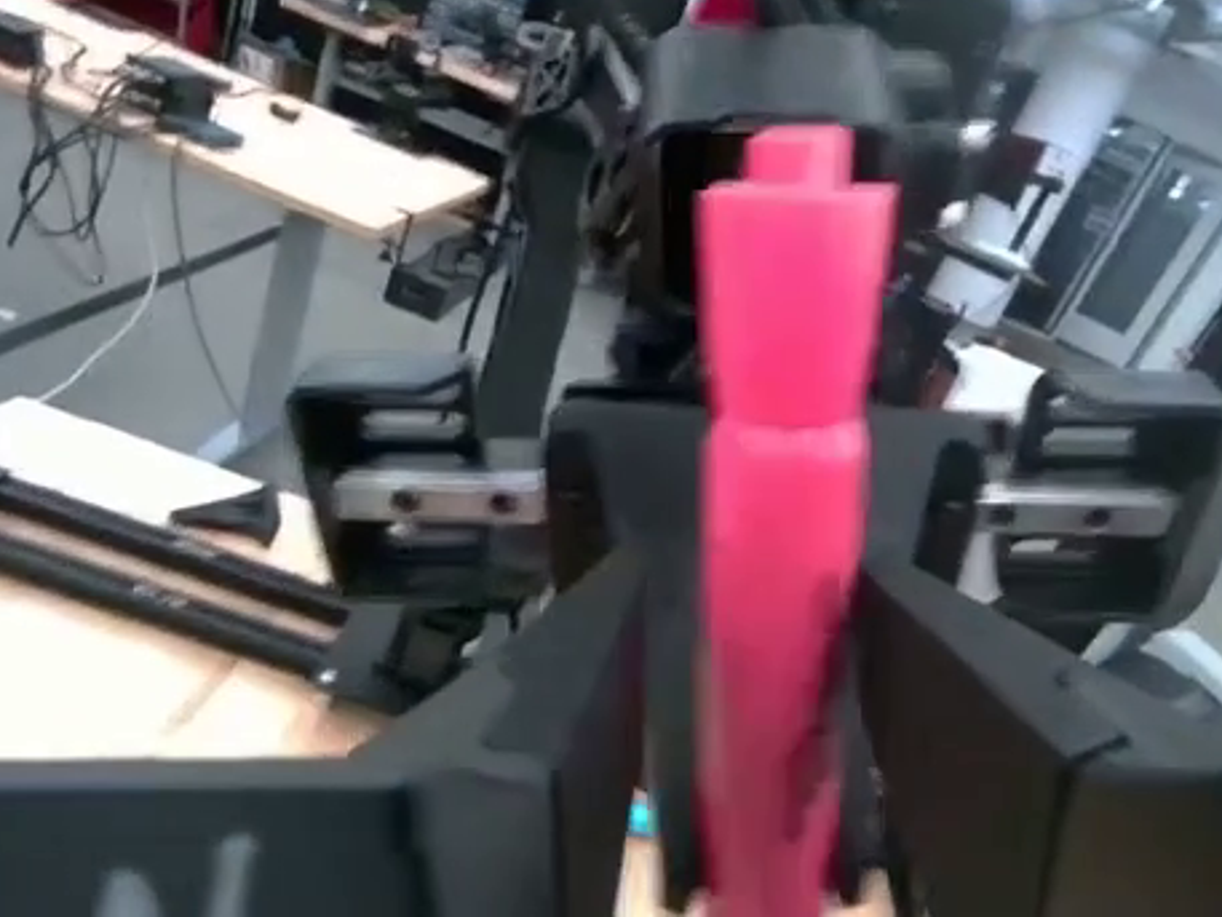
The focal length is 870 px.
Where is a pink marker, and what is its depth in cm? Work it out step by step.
Pixel: (795, 225)
Edge pixels: (704, 521), (862, 521)
Apparent size = 862 - 704 = 158 px
Real size ~ 1.7 cm
Distance from the camera = focal length * real size / apparent size = 870 * 1.7 / 158 = 9.4 cm
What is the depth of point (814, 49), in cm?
15.9
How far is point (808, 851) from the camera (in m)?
0.105
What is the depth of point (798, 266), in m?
0.089
